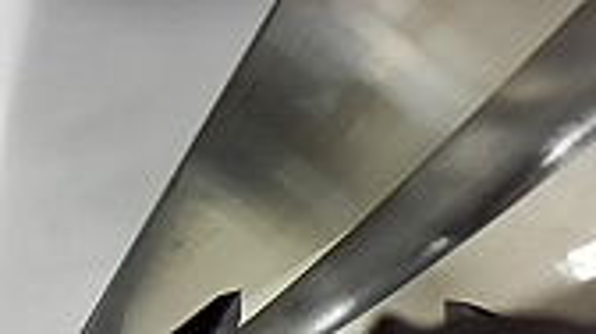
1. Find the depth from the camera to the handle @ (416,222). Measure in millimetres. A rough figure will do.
166 millimetres.
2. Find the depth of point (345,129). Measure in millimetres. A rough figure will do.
141 millimetres.
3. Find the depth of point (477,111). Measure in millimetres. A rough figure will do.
145 millimetres.
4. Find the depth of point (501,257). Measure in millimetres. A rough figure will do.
802 millimetres.
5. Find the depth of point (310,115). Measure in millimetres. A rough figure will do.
129 millimetres.
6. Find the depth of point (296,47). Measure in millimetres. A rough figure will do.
103 millimetres.
